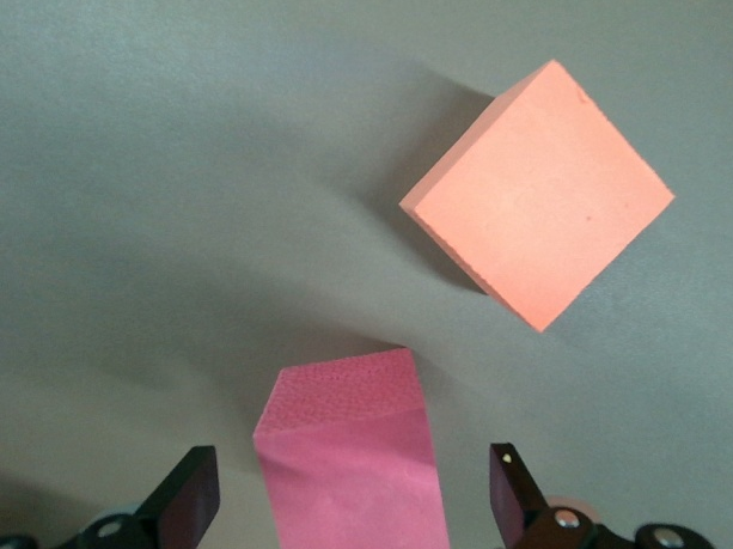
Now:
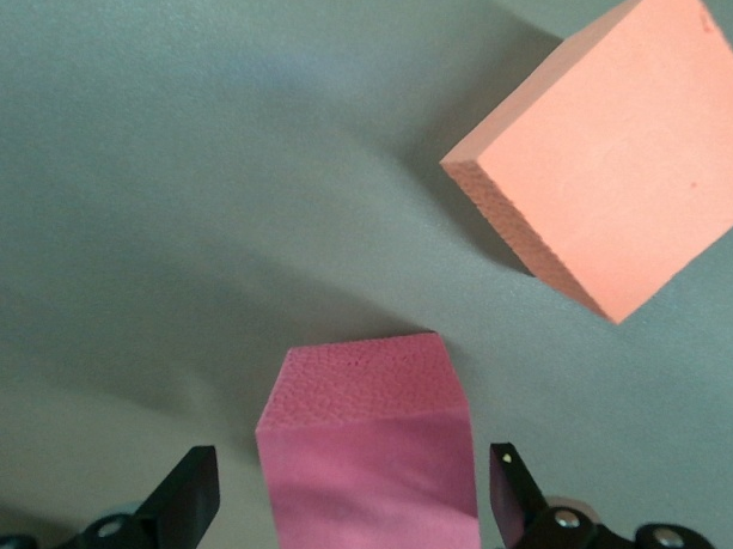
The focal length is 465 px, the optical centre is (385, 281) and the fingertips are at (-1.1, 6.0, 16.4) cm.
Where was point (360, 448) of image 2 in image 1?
[338, 446]
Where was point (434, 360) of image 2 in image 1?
[402, 371]
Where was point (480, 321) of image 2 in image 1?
[444, 335]
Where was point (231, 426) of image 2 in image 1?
[229, 428]
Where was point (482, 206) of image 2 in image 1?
[435, 239]
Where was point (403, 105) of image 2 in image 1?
[364, 158]
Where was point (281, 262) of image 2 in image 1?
[271, 294]
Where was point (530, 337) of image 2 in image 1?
[489, 347]
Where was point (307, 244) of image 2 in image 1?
[292, 278]
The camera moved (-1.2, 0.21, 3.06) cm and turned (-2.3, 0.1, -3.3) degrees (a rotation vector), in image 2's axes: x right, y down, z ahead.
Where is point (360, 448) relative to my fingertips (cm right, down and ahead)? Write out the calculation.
In image 1: (338, 446)
Lens distortion: small
Without the rotation = (338, 446) rotated by (2.3, -0.1, 3.3) degrees = (329, 422)
Shift in x = 329 - 360 = -31 px
Pixels from centre = 329 - 385 = -56 px
Depth = (focal length × move right - pixels from centre × move ahead) / shift = (465 × (-1.2) - (-56) × 3.06) / (-31) = (-558 - (-171.36)) / (-31) = -386.64 / (-31) = 12.5 cm
Right of the camera = (x - centre x) × depth / focal length = (360 - 385) × 12.5 / 465 = -0.7 cm
Down from the camera = (y - centre y) × depth / focal length = (448 - 281) × 12.5 / 465 = 4.5 cm
Offset = (right, down, depth) - fingertips = (-0.7, 4.5, 12.5) - (-1.1, 6.0, 16.4) = (0.4, -1.5, -3.9) cm
Would closing now pinch that exact spot? no
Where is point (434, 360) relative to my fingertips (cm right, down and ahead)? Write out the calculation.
In image 1: (402, 371)
Lens distortion: small
Without the rotation = (402, 371) rotated by (2.3, -0.1, 3.3) degrees = (396, 353)
Shift in x = 396 - 434 = -38 px
Pixels from centre = 396 - 385 = 11 px
Depth = (focal length × move right - pixels from centre × move ahead) / shift = (465 × (-1.2) - 11 × 3.06) / (-38) = (-558 - 33.66) / (-38) = -591.66 / (-38) = 15.6 cm
Right of the camera = (x - centre x) × depth / focal length = (434 - 385) × 15.6 / 465 = 1.6 cm
Down from the camera = (y - centre y) × depth / focal length = (360 - 281) × 15.6 / 465 = 2.7 cm
Offset = (right, down, depth) - fingertips = (1.6, 2.7, 15.6) - (-1.1, 6.0, 16.4) = (2.7, -3.3, -0.8) cm
Would closing now pinch that exact spot? no
